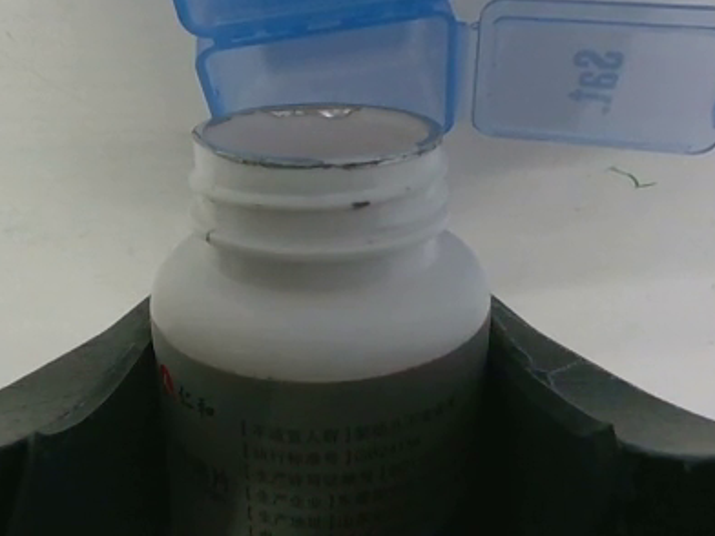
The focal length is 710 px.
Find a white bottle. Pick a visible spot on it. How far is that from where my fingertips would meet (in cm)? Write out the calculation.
Where the fingertips would meet: at (325, 286), depth ≈ 14.9 cm
White bottle: at (320, 312), depth ≈ 8.7 cm
Forward = object depth − fingertip depth = 8.7 − 14.9 = -6.2 cm
Right of the fingertips ≈ 0.0 cm
Down from the fingertips ≈ -0.4 cm
Total distance = √(forward² + right² + down²) = √((-6.2)² + 0.0² + (-0.4)²) = 6.2 cm
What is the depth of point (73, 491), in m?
0.072
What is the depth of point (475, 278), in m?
0.102
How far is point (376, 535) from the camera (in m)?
0.092
